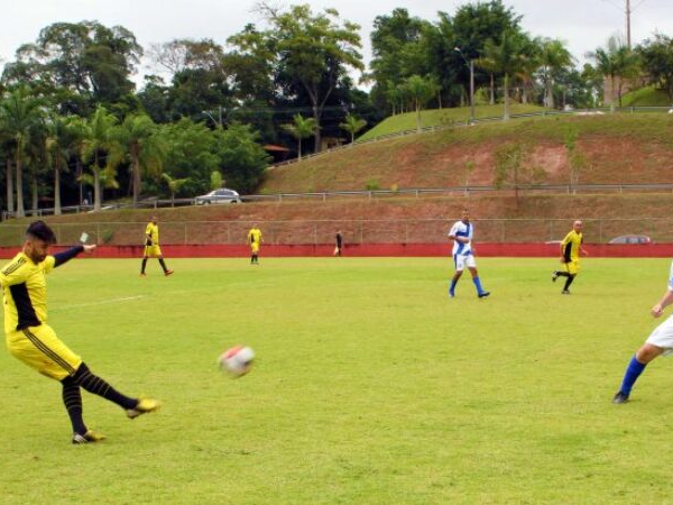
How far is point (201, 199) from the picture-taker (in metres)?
76.2

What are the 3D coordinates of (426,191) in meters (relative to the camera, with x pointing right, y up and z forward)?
(6.39, 4.33, 73.27)

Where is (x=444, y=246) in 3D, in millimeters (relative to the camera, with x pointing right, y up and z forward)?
(5362, 306, 51299)

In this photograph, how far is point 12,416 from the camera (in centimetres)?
995

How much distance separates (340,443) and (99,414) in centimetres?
284

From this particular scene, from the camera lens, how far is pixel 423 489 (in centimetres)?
703

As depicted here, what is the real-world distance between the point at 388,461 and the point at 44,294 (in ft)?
11.4

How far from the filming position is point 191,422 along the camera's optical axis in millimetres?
9558

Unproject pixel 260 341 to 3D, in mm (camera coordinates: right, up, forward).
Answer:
(-1152, -1357, 15746)

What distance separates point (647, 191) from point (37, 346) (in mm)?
66254

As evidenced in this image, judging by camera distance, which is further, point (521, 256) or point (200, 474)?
point (521, 256)

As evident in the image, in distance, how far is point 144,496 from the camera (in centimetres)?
701

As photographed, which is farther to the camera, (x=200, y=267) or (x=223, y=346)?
(x=200, y=267)

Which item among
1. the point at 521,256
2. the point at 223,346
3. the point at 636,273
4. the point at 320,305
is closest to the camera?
the point at 223,346

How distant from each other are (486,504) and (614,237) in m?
52.1

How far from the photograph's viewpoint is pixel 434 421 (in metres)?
9.36

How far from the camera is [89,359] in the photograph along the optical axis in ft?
45.8

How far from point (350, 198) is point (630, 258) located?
100ft

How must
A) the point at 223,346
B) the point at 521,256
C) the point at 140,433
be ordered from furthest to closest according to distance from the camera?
the point at 521,256 → the point at 223,346 → the point at 140,433

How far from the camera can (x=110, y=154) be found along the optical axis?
78070 mm

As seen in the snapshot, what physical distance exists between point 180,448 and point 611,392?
478cm

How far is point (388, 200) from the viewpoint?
70.7m
